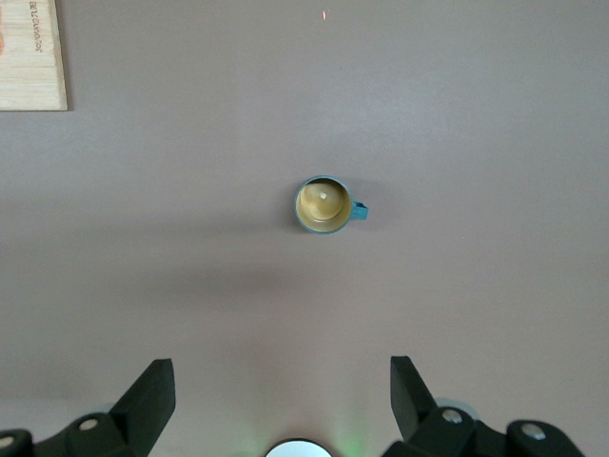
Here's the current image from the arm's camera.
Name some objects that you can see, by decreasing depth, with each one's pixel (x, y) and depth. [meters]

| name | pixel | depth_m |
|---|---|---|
| blue mug | [324, 204] | 0.608 |
| light wooden box | [31, 74] | 0.583 |

